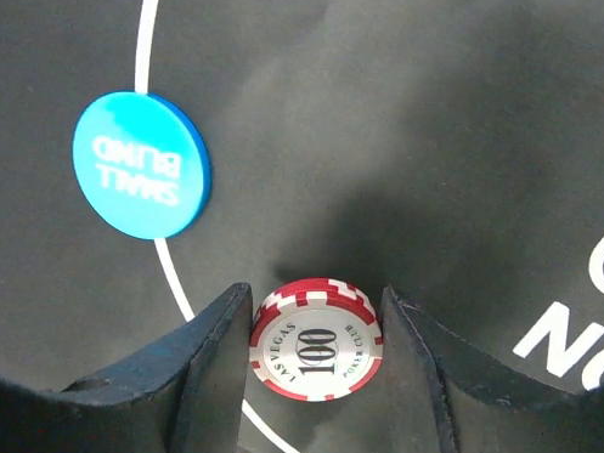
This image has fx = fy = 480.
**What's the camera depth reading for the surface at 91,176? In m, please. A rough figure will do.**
0.17 metres.

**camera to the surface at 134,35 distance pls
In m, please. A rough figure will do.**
0.15 metres.

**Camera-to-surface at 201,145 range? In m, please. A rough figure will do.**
0.16 metres.

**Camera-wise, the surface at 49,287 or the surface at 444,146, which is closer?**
The surface at 444,146.

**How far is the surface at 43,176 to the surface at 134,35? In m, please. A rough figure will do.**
0.07 metres.

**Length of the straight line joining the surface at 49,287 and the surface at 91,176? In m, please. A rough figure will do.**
0.06 metres.

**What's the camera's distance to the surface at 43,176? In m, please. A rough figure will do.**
0.18 metres.

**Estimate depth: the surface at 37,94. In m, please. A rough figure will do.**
0.17 metres.

